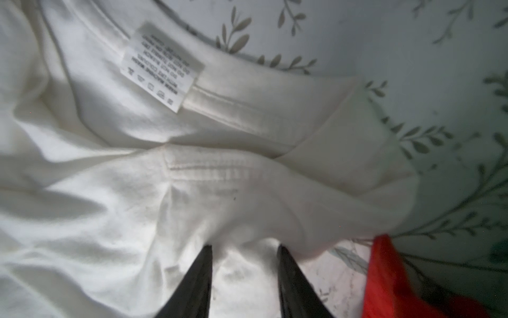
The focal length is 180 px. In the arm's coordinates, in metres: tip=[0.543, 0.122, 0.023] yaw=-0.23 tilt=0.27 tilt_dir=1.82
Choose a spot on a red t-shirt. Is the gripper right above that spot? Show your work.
Red t-shirt: pixel (390, 281)
Going straight down, the gripper lands at: (243, 256)
Gap right in the image ≈ 0.065 m
Gap up in the image ≈ 0.004 m
Image right, in the arm's axes = (cos(yaw), sin(yaw)) = (cos(-0.23), sin(-0.23)) = (0.974, -0.228)
Image up, in the arm's axes = (-sin(yaw), cos(yaw)) = (0.228, 0.974)
Move = gap right × image right + gap up × image up = 0.065 × (0.974, -0.228) + 0.004 × (0.228, 0.974) = (0.064, -0.011) m
Target = tip + move = (0.543, 0.122) + (0.064, -0.011) = (0.607, 0.111) m
Distance to move = √(0.064² + (-0.011)²) = 0.065 m
Lined up (within 0.02 m)? 0.065 ≥ 0.02, so no
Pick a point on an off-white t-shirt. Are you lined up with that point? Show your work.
Off-white t-shirt: pixel (192, 179)
Going straight down, the gripper lands at: (243, 256)
Gap right in the image ≈ -0.024 m
Gap up in the image ≈ 0.041 m
Image right, in the arm's axes = (cos(yaw), sin(yaw)) = (cos(-0.23), sin(-0.23)) = (0.974, -0.228)
Image up, in the arm's axes = (-sin(yaw), cos(yaw)) = (0.228, 0.974)
Move = gap right × image right + gap up × image up = -0.024 × (0.974, -0.228) + 0.041 × (0.228, 0.974) = (-0.014, 0.045) m
Target = tip + move = (0.543, 0.122) + (-0.014, 0.045) = (0.529, 0.167) m
Distance to move = √((-0.014)² + 0.045²) = 0.047 m
Lined up (within 0.02 m)? 0.047 ≥ 0.02, so no
